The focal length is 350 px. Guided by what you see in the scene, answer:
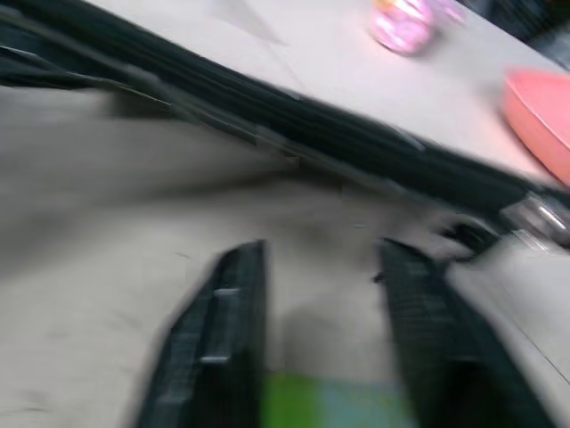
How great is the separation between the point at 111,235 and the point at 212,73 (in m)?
0.09

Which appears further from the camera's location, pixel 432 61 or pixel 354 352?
pixel 432 61

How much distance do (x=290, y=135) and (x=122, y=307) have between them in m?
0.09

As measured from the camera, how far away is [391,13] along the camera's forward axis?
12.91 inches

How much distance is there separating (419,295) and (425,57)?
14.47 inches

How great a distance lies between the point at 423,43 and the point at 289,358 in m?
0.39

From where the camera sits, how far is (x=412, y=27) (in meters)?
0.33

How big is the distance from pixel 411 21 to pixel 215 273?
34.9 cm

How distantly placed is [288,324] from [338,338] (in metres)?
0.02

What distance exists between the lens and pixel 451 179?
86mm

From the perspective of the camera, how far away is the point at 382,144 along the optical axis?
83 millimetres

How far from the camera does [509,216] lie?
8.7cm

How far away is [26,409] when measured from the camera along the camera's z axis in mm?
95

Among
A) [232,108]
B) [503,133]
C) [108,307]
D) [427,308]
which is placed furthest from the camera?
[503,133]

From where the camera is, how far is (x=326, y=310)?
135 millimetres

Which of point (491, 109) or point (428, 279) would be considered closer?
point (428, 279)

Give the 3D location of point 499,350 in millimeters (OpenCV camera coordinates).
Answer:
(40, 25, 63)

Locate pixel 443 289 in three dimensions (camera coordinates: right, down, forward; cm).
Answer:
(3.4, 1.5, 7.1)

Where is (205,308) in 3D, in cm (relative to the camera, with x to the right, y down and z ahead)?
(-1.4, 1.8, 6.7)

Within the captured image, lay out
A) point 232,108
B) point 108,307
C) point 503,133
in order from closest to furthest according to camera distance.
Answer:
point 232,108 < point 108,307 < point 503,133

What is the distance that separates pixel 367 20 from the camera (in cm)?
39.4

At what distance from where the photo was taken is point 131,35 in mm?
86

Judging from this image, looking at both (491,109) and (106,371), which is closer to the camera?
(106,371)
